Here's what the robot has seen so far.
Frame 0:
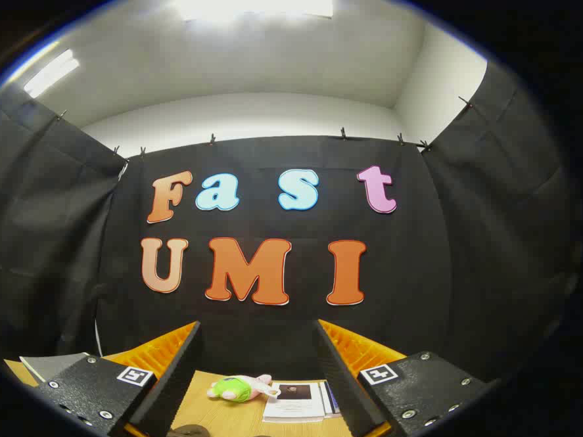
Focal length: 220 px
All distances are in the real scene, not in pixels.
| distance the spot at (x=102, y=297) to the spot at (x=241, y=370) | 87.2 cm |
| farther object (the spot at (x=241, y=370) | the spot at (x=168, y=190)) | the spot at (x=168, y=190) |
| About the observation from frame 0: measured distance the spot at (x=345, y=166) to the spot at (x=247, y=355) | 114.6 cm |
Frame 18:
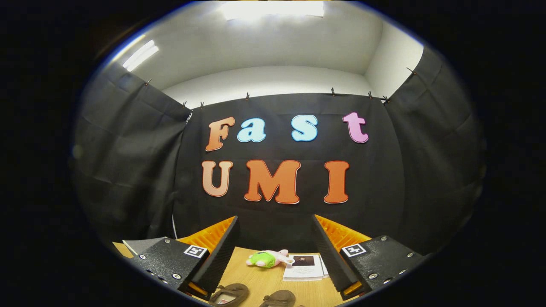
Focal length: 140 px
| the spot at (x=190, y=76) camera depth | 205.4 cm |
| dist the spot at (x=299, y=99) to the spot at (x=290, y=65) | 165.6 cm |
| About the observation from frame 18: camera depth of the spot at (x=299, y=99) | 111.5 cm |
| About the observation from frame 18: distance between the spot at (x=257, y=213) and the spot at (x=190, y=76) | 322.4 cm |
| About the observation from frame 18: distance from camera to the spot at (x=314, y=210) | 79.3 cm |
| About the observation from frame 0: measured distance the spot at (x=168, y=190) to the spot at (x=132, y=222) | 30.8 cm |
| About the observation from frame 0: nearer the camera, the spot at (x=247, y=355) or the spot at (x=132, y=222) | the spot at (x=247, y=355) |
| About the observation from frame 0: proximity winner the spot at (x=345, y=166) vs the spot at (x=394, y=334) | the spot at (x=394, y=334) |
